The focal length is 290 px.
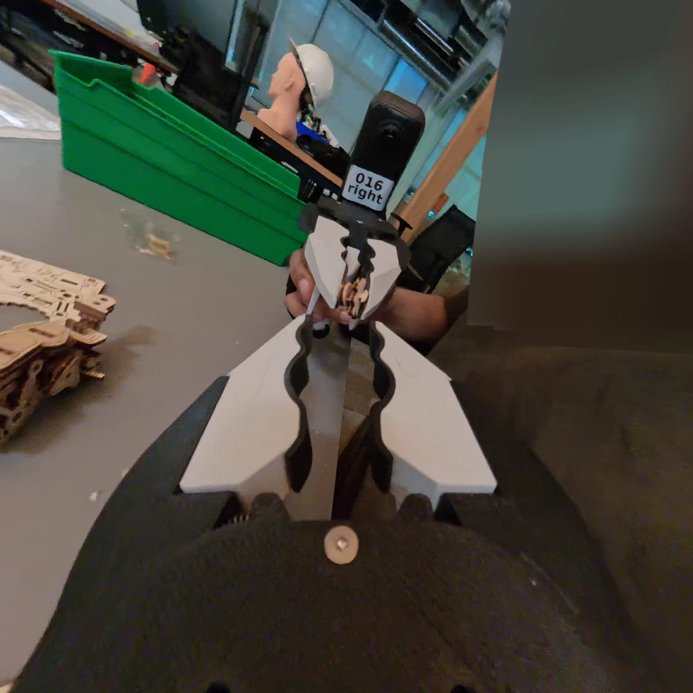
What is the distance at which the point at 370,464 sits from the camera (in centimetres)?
24.3

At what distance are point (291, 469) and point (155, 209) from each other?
0.432 m

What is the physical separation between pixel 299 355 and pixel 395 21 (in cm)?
632.8

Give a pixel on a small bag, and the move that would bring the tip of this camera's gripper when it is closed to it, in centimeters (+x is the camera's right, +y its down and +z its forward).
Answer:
(157, 243), offset (-20.1, -9.5, 15.7)

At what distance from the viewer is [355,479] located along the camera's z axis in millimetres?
231

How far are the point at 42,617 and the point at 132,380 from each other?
4.59 inches

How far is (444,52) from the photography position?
13.707 ft

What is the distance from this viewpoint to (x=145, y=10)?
92.21 inches

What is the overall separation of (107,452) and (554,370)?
277mm

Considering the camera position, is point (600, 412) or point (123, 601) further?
point (600, 412)

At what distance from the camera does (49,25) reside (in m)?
1.608

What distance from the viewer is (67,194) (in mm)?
295

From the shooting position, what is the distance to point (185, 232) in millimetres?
372

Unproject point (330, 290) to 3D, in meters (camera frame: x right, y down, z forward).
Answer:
(-0.009, -0.030, 0.157)

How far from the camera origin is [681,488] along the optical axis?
0.418ft

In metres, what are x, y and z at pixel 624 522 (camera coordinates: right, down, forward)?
(0.131, 0.082, 0.136)

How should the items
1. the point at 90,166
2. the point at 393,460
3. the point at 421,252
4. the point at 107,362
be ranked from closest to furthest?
the point at 393,460
the point at 107,362
the point at 90,166
the point at 421,252

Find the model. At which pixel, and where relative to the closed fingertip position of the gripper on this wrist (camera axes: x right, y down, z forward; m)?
(45, 360), offset (-0.142, 0.021, -0.016)

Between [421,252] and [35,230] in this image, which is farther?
[421,252]
